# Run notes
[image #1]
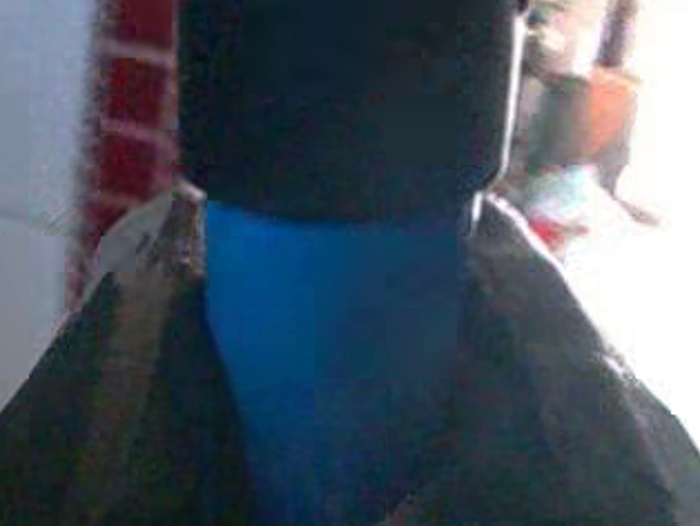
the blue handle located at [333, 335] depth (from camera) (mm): 65
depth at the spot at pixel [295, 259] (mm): 63
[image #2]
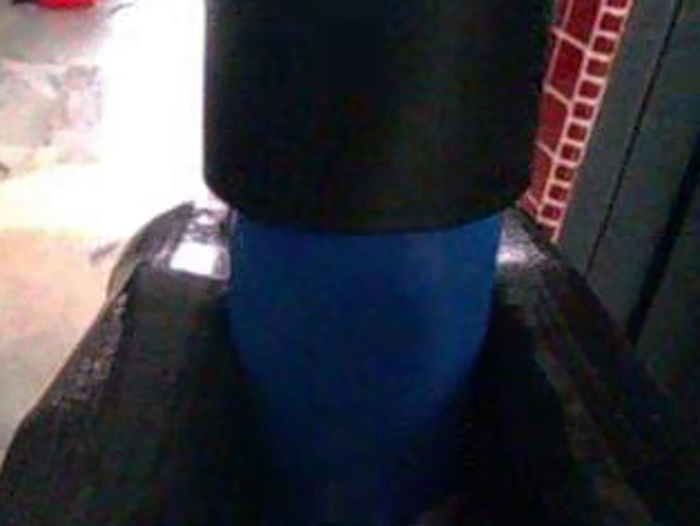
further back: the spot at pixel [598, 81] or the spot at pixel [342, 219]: spot at pixel [598, 81]
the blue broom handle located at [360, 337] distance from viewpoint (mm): 66
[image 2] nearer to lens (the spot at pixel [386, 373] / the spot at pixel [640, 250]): spot at pixel [386, 373]
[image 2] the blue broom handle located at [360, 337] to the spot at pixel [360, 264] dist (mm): 5
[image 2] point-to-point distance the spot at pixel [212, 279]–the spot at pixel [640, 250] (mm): 811
